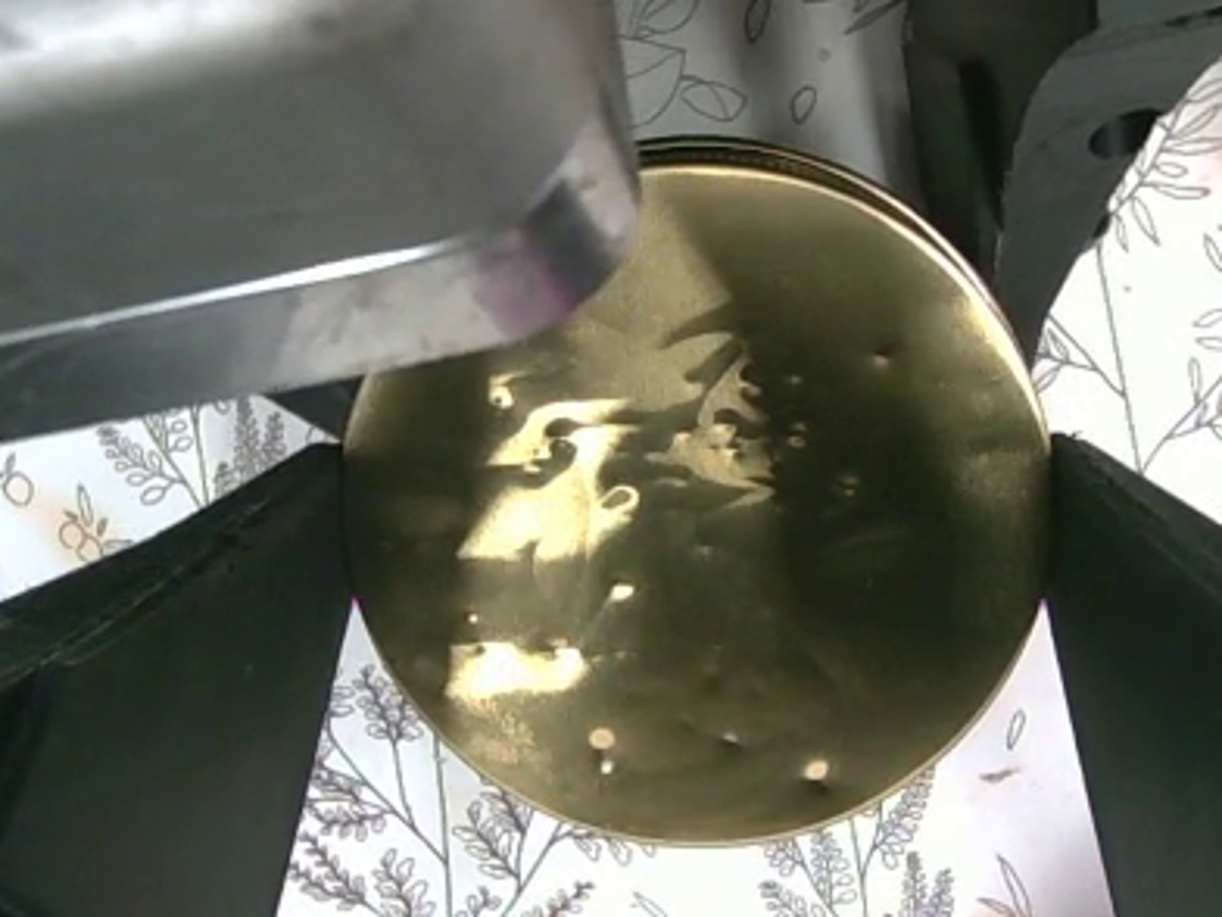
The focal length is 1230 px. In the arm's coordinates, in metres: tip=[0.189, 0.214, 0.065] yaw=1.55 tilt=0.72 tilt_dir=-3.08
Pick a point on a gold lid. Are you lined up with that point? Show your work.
Gold lid: pixel (696, 547)
Where the gripper would land if lowered vertically: (703, 470)
Offset right in the picture ≈ 0.001 m
Offset up in the picture ≈ -0.006 m
Picture right, in the arm's axes = (cos(yaw), sin(yaw)) = (cos(1.55), sin(1.55)) = (0.021, 1.000)
Picture up, in the arm's axes = (-sin(yaw), cos(yaw)) = (-1.000, 0.021)
Move = offset right × picture right + offset up × picture up = 0.001 × (0.021, 1.000) + (-0.006) × (-1.000, 0.021) = (0.006, 0.001) m
New position = tip + move = (0.189, 0.214) + (0.006, 0.001) = (0.195, 0.215) m
Length of the move = √(0.006² + 0.001²) = 0.006 m
Lined up (within 0.02 m)? 0.006 < 0.02, so yes
